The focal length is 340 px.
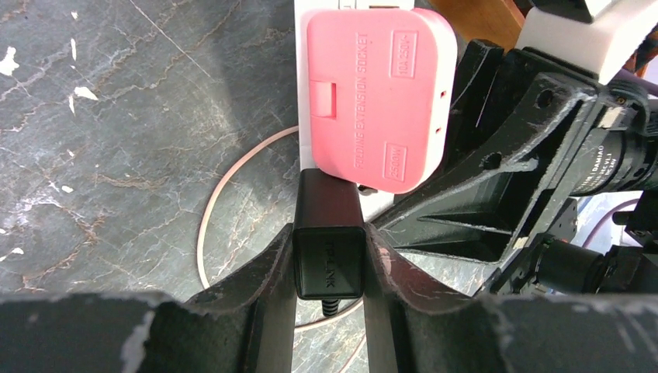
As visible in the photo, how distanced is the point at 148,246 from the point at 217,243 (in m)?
0.035

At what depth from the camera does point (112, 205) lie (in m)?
0.156

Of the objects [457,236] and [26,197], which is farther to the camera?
[457,236]

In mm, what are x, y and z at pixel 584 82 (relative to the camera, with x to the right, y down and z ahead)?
(105, -44, 140)

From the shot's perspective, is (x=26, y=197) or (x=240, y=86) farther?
(x=240, y=86)

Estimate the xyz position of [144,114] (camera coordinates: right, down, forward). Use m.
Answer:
(-0.088, -0.034, 0.156)

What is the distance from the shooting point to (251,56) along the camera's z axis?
0.581 ft

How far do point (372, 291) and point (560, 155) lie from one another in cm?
11.6

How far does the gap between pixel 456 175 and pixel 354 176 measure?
2.22 inches

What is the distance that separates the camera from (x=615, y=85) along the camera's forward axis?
0.546 feet

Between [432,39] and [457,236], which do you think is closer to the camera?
[432,39]

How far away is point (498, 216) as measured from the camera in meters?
0.180

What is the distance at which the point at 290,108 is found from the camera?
197 mm

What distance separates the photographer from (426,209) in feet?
0.557

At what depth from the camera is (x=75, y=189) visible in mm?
147

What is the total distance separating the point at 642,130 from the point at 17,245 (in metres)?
0.301

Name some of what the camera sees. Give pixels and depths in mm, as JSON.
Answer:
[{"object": "pink-and-white extension socket", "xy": [376, 93], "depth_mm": 118}]

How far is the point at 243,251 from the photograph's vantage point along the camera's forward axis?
20.1 centimetres
